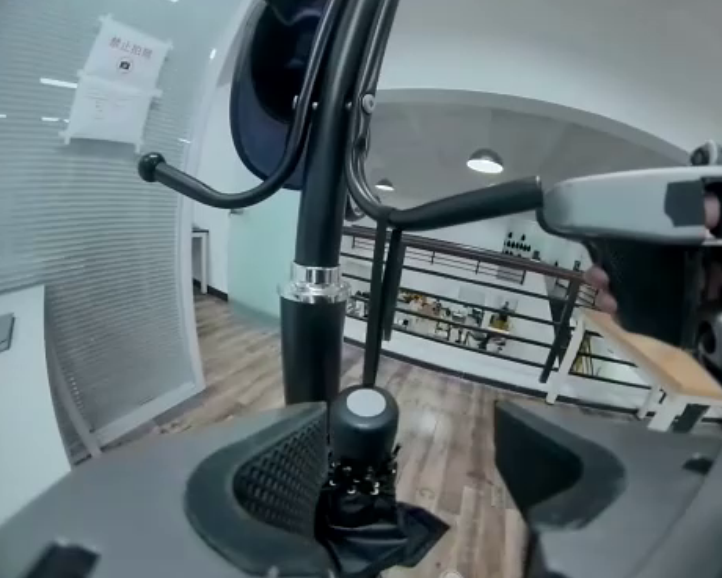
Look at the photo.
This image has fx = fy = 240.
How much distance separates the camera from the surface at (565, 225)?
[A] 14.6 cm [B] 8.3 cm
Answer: [B]
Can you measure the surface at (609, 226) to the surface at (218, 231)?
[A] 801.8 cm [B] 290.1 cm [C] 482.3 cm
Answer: [B]
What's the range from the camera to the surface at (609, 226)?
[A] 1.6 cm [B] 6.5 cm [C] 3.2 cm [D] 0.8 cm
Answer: [B]
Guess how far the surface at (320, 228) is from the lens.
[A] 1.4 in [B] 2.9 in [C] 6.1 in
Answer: [C]
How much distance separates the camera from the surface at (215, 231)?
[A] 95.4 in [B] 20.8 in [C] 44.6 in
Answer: [A]
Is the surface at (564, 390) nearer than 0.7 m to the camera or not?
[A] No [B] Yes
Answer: [A]
